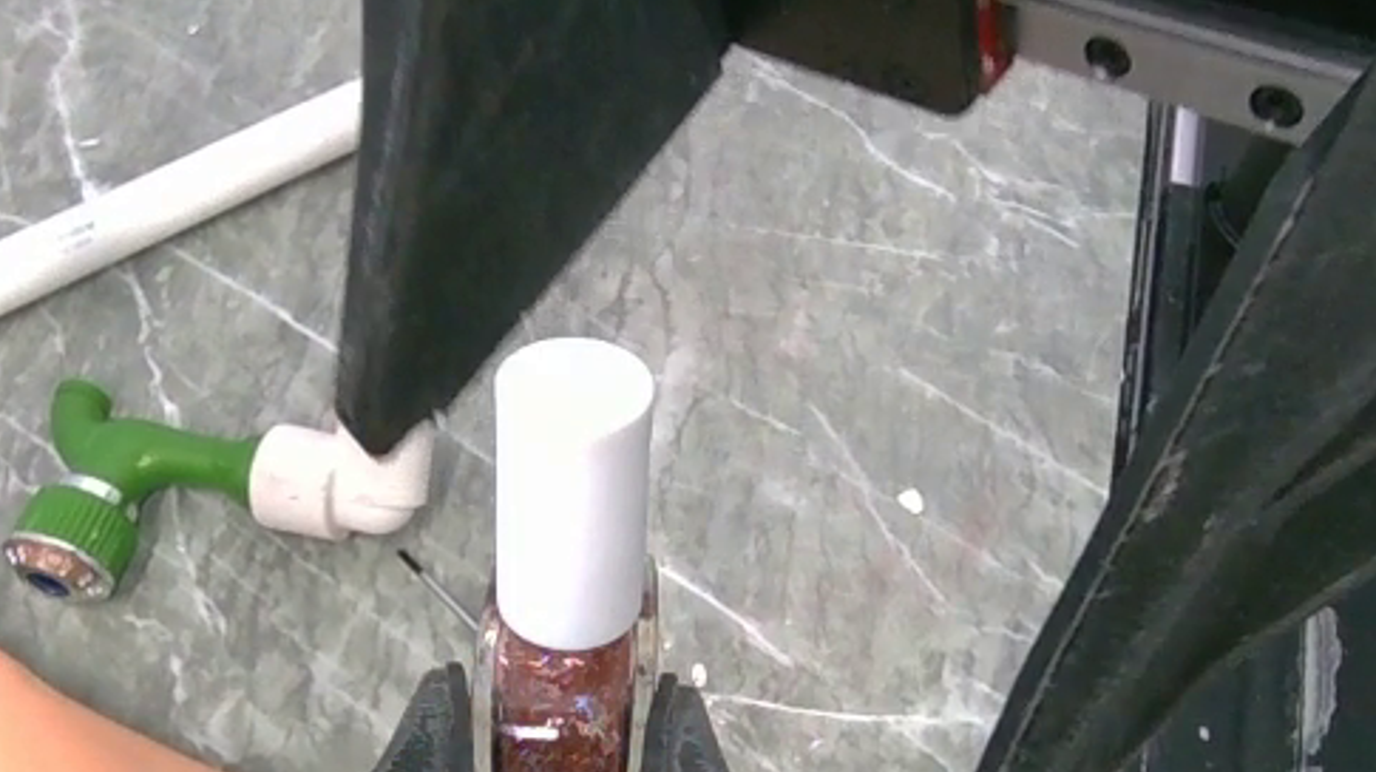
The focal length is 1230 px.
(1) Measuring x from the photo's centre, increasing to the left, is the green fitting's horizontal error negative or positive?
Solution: positive
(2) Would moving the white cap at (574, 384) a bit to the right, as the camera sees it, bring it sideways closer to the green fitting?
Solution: no
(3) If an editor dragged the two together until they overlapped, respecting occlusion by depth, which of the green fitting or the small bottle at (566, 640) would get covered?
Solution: the green fitting
